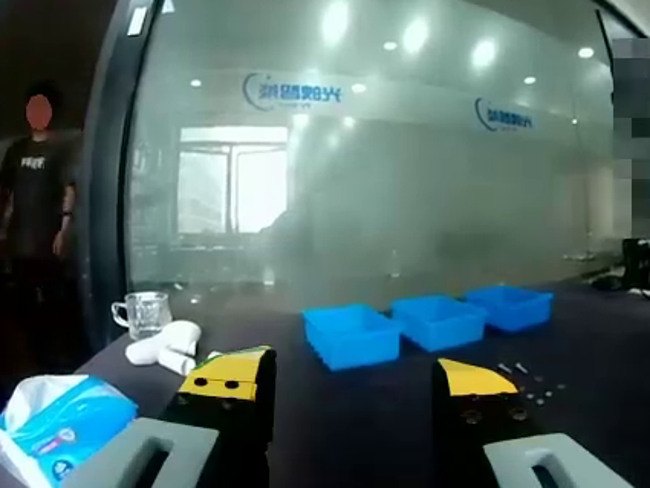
Q1. does point 219,46 sit closer to the lens than the dark counter seen at 366,430 does
(Y/N)
A1. N

Q2. Give me the range from the camera to point 370,271. Round it.
A2. ~0.78 metres

Q3. Estimate how far from the lens point 156,387 is. Round it.
A3. ~0.35 metres

Q4. Looking at this photo, what's the depth of point 208,6? Round it.
A4. ~0.65 metres

Q5. Give me the range from the camera to point 297,112. Round it.
A5. ~0.72 metres

Q6. How far into the scene is point 113,207, counting from the camera? Round it.
A6. ~0.60 metres

Q7. How far is point 516,2 from where the picture was taken? Round it.
A7. ~0.84 metres

Q8. The dark counter seen at 366,430 is how far from point 297,112? Round it.
A8. ~0.67 metres

